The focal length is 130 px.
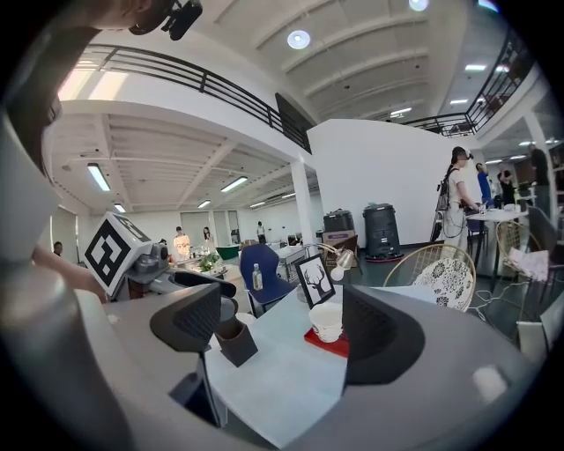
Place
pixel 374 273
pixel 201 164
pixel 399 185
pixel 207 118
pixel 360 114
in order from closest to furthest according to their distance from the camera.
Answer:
pixel 207 118, pixel 374 273, pixel 399 185, pixel 201 164, pixel 360 114

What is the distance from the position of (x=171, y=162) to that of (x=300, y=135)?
343.5 centimetres

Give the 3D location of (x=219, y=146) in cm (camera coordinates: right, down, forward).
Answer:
(-113.9, -142.5, 219.2)

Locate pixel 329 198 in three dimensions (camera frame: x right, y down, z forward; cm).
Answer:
(124.9, -59.7, 325.1)

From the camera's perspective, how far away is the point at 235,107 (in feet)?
5.440

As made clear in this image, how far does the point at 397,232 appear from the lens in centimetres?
193.5

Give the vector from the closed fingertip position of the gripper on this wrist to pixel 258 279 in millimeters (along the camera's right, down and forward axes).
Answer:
(-191, 478, 1049)

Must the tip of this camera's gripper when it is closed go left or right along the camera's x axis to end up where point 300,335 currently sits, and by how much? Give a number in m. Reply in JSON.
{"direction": "right", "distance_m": 0.073}

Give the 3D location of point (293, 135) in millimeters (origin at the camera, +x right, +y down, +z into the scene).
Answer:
(345, -2341, 3204)

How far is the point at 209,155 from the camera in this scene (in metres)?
2.385

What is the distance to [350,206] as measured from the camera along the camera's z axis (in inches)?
113.55

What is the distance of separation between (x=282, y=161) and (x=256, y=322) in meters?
3.537

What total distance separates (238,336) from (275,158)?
135.01 inches

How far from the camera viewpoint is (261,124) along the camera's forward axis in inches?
81.41

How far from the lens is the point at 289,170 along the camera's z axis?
357.0 centimetres

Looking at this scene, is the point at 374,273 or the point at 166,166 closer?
the point at 374,273

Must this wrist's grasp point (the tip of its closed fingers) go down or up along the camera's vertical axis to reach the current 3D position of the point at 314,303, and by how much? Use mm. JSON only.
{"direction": "down", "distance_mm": 275}

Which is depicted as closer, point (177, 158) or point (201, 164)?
point (177, 158)

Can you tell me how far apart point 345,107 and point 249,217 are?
6112mm

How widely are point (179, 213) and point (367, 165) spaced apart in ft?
22.367

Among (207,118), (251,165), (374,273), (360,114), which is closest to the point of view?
(207,118)

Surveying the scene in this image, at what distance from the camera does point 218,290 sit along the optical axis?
81mm

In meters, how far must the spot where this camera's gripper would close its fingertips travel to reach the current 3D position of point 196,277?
0.153

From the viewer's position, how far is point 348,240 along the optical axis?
5.670 feet

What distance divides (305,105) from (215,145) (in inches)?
144.24

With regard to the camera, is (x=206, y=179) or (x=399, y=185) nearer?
(x=399, y=185)

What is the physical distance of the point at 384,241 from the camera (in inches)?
78.91
